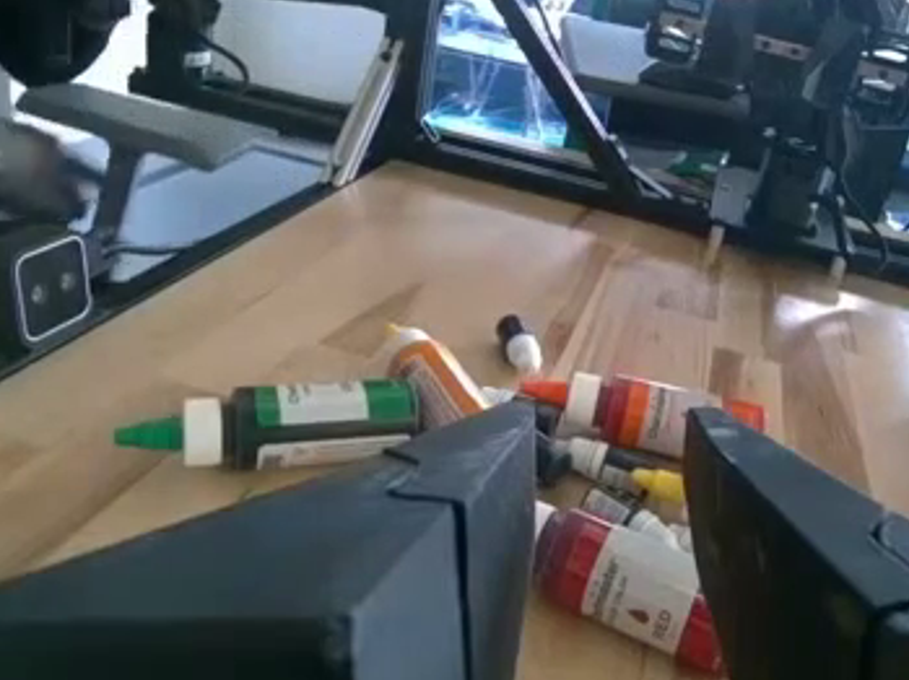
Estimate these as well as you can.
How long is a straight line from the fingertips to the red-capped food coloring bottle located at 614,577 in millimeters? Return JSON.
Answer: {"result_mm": 208}
